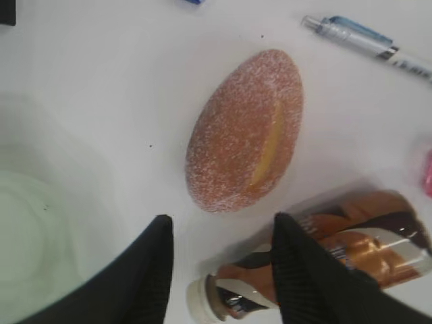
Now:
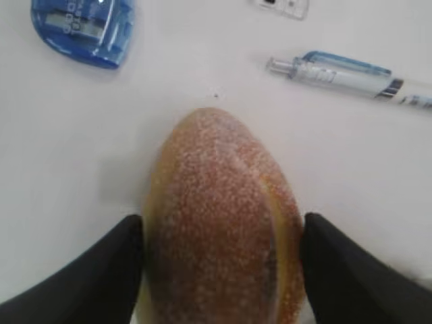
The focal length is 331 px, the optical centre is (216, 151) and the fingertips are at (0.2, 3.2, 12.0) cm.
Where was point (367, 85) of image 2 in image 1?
[371, 47]
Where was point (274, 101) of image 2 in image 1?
[302, 47]
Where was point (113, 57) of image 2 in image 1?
out of view
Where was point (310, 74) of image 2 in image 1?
[331, 31]
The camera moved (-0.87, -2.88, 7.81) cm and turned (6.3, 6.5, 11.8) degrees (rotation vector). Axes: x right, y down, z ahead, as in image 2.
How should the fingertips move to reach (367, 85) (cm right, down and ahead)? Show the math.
In image 1: (371, 47)
Lens distortion: small
Without the rotation = (371, 47) rotated by (-6.3, -6.5, -11.8) degrees = (305, 66)
Parallax in x = 305 - 367 = -62 px
Pixels from centre = 305 - 216 = 89 px
Depth = (focal length * move right - pixels from centre * move ahead) / parallax = (331 * (-0.87) - 89 * 7.81) / (-62) = (-287.97 - 695.09) / (-62) = -983.06 / (-62) = 15.9 cm
Right of the camera = (x - centre x) * depth / focal length = (367 - 216) * 15.9 / 331 = 7.3 cm
Down from the camera = (y - centre y) * depth / focal length = (85 - 151) * 15.9 / 331 = -3.2 cm
Offset = (right, down, depth) - fingertips = (7.3, -3.2, 15.9) - (0.2, 3.2, 12.0) = (7.1, -6.4, 3.9) cm
If I closed now, would that point be between the fingertips? no
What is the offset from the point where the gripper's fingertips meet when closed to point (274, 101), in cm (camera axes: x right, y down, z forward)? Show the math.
In image 1: (302, 47)
Lens distortion: small
Without the rotation = (302, 47) rotated by (-6.3, -6.5, -11.8) degrees = (243, 76)
Parallax in x = 243 - 274 = -31 px
Pixels from centre = 243 - 216 = 27 px
Depth = (focal length * move right - pixels from centre * move ahead) / parallax = (331 * (-0.87) - 27 * 7.81) / (-31) = (-287.97 - 210.87) / (-31) = -498.84 / (-31) = 16.1 cm
Right of the camera = (x - centre x) * depth / focal length = (274 - 216) * 16.1 / 331 = 2.8 cm
Down from the camera = (y - centre y) * depth / focal length = (101 - 151) * 16.1 / 331 = -2.4 cm
Offset = (right, down, depth) - fingertips = (2.8, -2.4, 16.1) - (0.2, 3.2, 12.0) = (2.6, -5.6, 4.1) cm
If I closed now, would that point be between the fingertips? no
